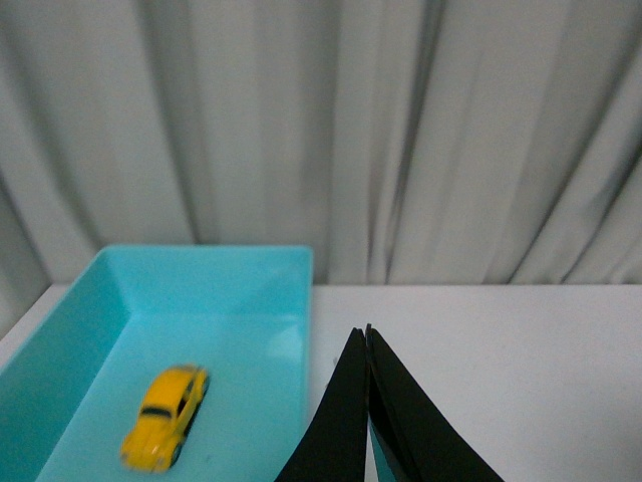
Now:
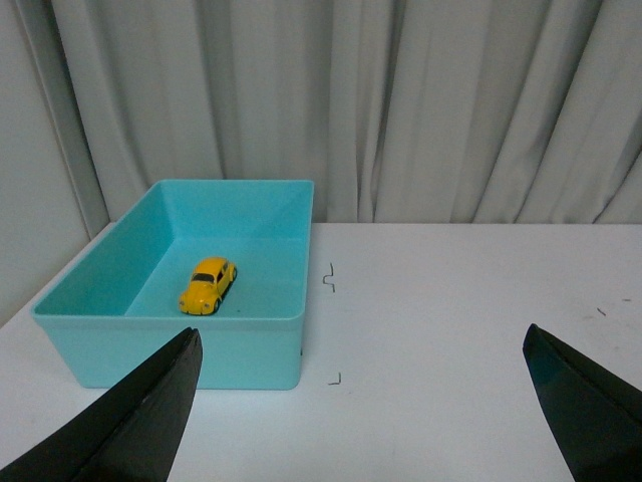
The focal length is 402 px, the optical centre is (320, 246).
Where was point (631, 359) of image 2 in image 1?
[618, 366]
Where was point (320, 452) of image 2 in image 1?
hidden
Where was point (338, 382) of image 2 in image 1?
hidden
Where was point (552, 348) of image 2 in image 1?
on the gripper
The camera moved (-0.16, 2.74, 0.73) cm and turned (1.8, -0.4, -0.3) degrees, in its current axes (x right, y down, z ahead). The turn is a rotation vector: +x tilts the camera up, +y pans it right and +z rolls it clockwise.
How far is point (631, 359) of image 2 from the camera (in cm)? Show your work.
Match in image 1: (618, 366)
Lens distortion: small
With the camera's turn undone = (618, 366) rotated by (-1.8, 0.4, 0.3) degrees = (625, 382)
Shift in y = 382 - 359 = 23 px
Pixels from centre = 382 - 246 = 136 px
Depth = (focal length * move down - pixels from centre * move ahead) / shift = (402 * 2.74 - 136 * 0.73) / 23 = (1101.48 - 99.28) / 23 = 1002.2 / 23 = 43.6 cm
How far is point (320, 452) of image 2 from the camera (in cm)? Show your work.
Match in image 1: hidden, so can't triangulate
Estimated depth ≈ 34.2 cm
